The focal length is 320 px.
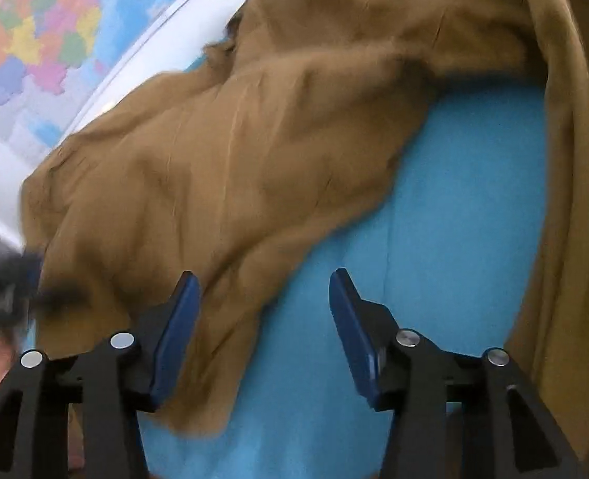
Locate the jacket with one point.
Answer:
(261, 121)

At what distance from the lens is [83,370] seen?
0.216ft

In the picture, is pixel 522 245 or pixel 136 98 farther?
pixel 136 98

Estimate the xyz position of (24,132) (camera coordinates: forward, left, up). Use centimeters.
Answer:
(61.9, 73.7, 27.4)

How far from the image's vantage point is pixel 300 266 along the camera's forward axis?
191 mm

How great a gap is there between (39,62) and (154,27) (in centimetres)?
31.0

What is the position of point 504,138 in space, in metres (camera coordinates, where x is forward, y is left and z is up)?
(0.140, -0.115, 0.050)

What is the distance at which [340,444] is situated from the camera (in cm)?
13.0

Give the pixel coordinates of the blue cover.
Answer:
(443, 227)

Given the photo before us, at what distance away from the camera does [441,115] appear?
17.2cm

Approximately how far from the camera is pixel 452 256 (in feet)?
0.458

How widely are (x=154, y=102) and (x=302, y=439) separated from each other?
432mm

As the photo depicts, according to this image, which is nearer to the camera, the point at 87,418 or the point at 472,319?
the point at 87,418

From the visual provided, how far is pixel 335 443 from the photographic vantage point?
13.2 centimetres

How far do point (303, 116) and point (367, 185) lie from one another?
0.168ft

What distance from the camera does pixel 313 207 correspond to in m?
0.176

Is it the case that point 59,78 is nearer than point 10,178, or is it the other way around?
point 59,78

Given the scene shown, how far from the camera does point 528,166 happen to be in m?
0.128

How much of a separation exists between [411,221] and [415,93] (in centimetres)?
8.0

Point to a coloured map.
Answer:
[25, 16]
